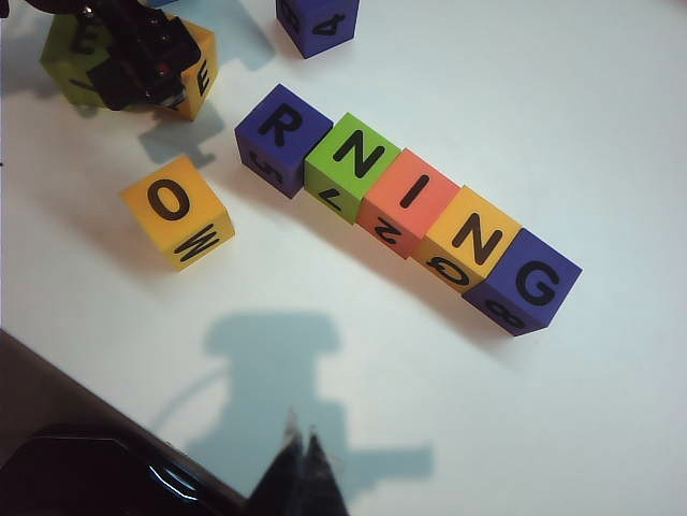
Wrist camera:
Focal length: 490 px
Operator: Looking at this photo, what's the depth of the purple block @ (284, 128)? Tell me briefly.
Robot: 13.3 in from the camera.
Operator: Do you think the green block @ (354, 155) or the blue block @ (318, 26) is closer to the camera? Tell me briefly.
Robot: The green block, I think.
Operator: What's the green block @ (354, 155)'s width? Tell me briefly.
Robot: Somewhere near 1.9 in.
